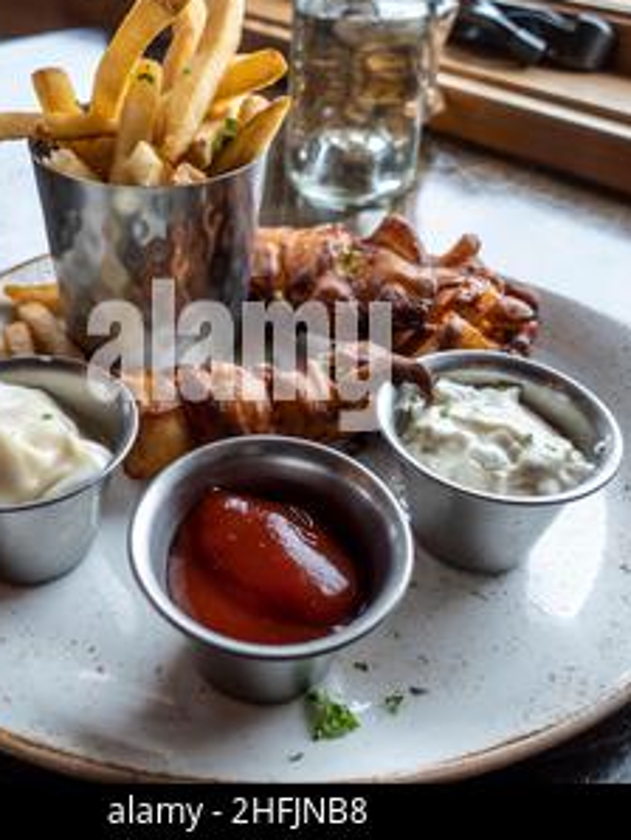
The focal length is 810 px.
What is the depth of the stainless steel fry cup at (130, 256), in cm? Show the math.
Opposite edges: (33, 179), (264, 179)
Physical span ≈ 7.7 cm
Span in pixels = 264 - 33 = 231 px
Distance from the camera = focal length · physical span / span in pixels = 810 · 7.7 / 231 = 27.0 cm
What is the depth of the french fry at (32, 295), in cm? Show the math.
Opposite edges: (2, 288), (60, 299)
Physical span ≈ 2.2 cm
Span in pixels = √((60 - 2)² + (299 - 288)²) = 59 px
Distance from the camera = focal length · physical span / span in pixels = 810 · 2.2 / 59 = 30.2 cm
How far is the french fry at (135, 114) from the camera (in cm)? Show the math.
Opposite edges: (148, 61), (124, 184)
Physical span ≈ 3.9 cm
Span in pixels = √((148 - 124)² + (184 - 61)²) = 125 px
Distance from the camera = focal length · physical span / span in pixels = 810 · 3.9 / 125 = 25.3 cm
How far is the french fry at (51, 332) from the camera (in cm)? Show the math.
Opposite edges: (29, 301), (68, 356)
Physical span ≈ 2.4 cm
Span in pixels = √((68 - 29)² + (356 - 301)²) = 67 px
Distance from the camera = focal length · physical span / span in pixels = 810 · 2.4 / 67 = 29.0 cm
